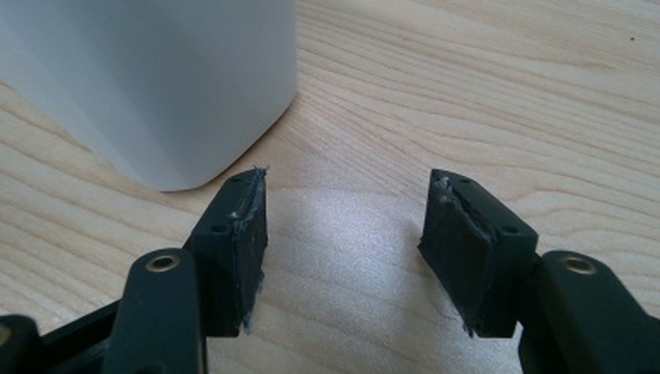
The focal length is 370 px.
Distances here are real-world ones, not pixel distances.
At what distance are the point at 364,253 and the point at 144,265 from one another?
0.062m

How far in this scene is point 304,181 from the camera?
0.396ft

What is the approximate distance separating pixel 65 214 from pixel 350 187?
3.58 inches

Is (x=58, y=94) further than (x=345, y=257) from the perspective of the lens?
No

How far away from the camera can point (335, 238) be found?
0.365 feet

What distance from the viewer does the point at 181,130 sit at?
0.302 ft

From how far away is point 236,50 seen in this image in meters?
0.092

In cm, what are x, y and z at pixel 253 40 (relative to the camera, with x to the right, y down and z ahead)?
(-2.0, -3.8, 9.5)

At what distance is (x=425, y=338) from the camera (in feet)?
0.320

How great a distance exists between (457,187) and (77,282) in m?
0.107

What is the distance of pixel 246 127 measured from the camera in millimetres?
112

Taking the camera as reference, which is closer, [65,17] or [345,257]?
[65,17]

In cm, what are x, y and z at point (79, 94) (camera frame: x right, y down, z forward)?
(-5.2, -1.9, 7.4)

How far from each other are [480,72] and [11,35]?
144 millimetres

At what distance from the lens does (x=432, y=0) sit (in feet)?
0.559

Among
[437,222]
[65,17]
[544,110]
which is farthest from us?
[544,110]

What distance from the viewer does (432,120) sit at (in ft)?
0.441

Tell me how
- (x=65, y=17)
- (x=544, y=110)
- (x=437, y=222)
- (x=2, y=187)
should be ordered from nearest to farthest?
(x=65, y=17)
(x=437, y=222)
(x=2, y=187)
(x=544, y=110)

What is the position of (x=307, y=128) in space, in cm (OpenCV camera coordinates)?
(-0.8, -2.1, 13.1)

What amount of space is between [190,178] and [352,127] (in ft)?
0.191

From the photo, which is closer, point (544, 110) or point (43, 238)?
point (43, 238)

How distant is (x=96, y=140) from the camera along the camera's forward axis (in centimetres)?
9.4

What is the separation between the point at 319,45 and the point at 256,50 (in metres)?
0.062
